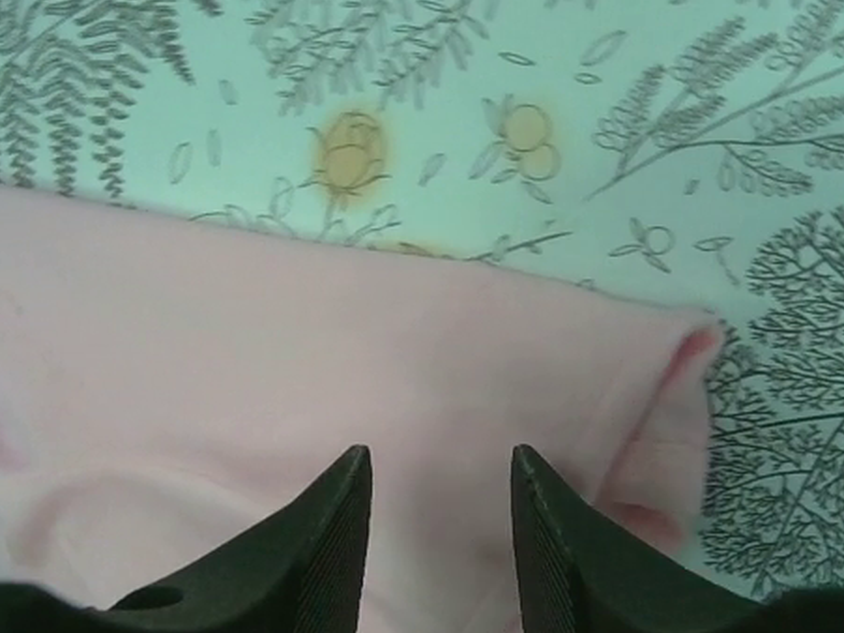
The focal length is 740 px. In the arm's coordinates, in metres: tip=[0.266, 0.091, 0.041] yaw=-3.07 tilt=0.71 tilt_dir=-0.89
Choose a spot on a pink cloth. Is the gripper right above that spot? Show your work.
Pink cloth: at (143, 377)
Going straight down, the gripper lands at: (503, 409)
Offset right in the image ~ -0.121 m
Offset up in the image ~ -0.009 m, ignoring height (the point only appears above the landing spot because of the viewpoint)
Image right, in the arm's axes = (cos(yaw), sin(yaw)) = (cos(-3.07), sin(-3.07)) = (-0.997, -0.072)
Image up, in the arm's axes = (-sin(yaw), cos(yaw)) = (0.072, -0.997)
Move = offset right * image right + offset up * image up = -0.121 * (-0.997, -0.072) + (-0.009) * (0.072, -0.997) = (0.120, 0.018) m
New position = tip + move = (0.266, 0.091) + (0.120, 0.018) = (0.386, 0.109) m
Distance to move = sqrt(0.120**2 + 0.018**2) = 0.121 m
Lined up (within 0.02 m)? 0.121 >= 0.02, so no
